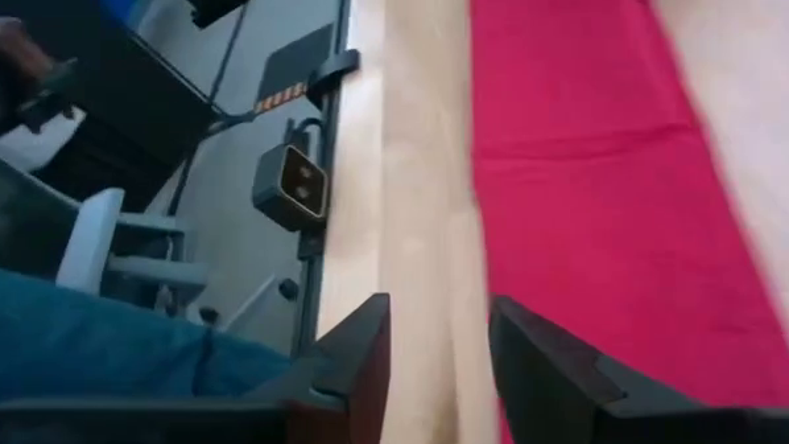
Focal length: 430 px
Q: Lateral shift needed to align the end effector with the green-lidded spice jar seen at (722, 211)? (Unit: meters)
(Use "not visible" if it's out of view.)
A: not visible
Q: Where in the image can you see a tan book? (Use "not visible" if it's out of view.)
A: not visible
Q: With 0.07 meters more along my pointing direction, would I still be short of the red cloth seen at (586, 194)? True or false? (Use "not visible" if it's out of view.)
A: true
